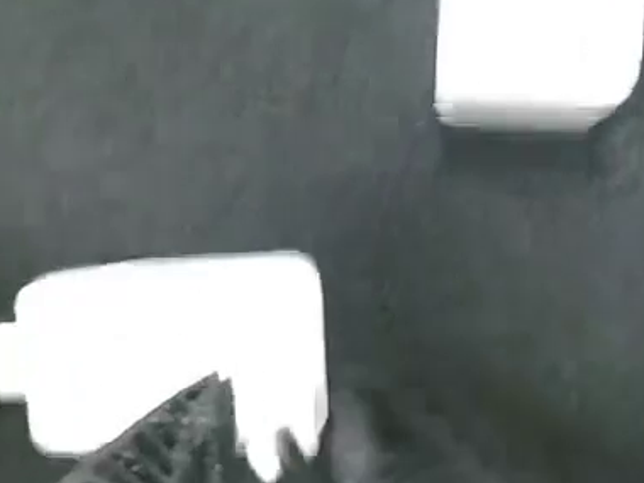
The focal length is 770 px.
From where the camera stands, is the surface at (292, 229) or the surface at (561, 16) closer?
surface at (561, 16)
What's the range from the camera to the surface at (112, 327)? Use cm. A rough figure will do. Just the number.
13
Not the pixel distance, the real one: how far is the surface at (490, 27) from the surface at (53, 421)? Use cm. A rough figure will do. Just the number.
10
